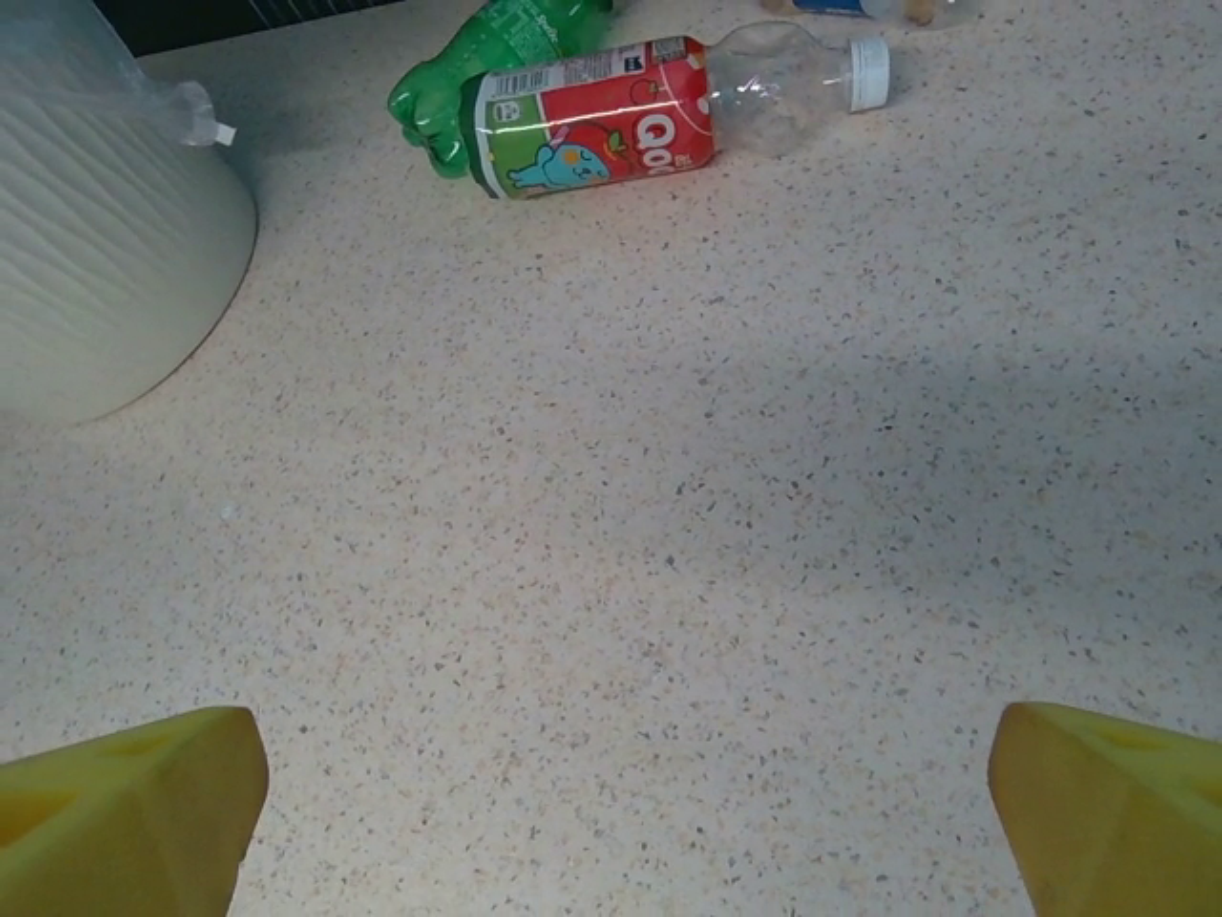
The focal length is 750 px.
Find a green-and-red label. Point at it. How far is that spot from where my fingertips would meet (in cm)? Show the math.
Where the fingertips would meet: at (624, 743), depth: about 9.3 cm
Green-and-red label: at (608, 115), depth: about 35.2 cm
Forward = object depth - fingertip depth = 35.2 - 9.3 = 25.9 cm
Right of the fingertips: about -0.4 cm
Down from the fingertips: about -20.1 cm
Distance = sqrt(forward^2 + right^2 + down^2) = sqrt(25.9^2 + (-0.4)^2 + (-20.1)^2) = 32.8 cm
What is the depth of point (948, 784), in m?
0.241
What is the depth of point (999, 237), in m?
0.317
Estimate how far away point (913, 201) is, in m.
0.339
